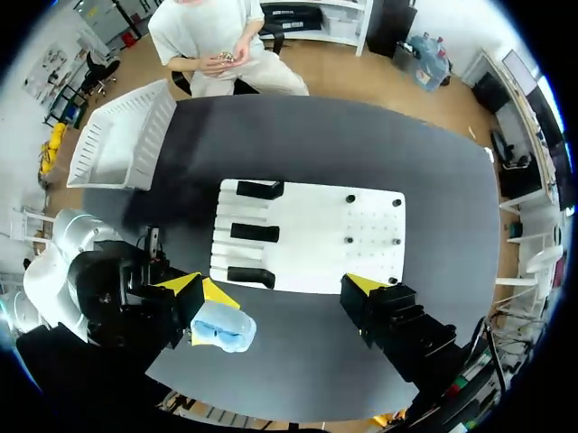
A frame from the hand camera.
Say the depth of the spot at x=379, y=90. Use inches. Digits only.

46.1

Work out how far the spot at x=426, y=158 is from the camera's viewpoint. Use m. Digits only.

0.276

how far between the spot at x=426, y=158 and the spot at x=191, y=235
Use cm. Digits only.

45.1

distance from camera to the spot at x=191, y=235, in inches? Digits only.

11.4

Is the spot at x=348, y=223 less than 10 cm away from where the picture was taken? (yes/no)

no

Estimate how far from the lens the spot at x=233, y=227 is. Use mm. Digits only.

253

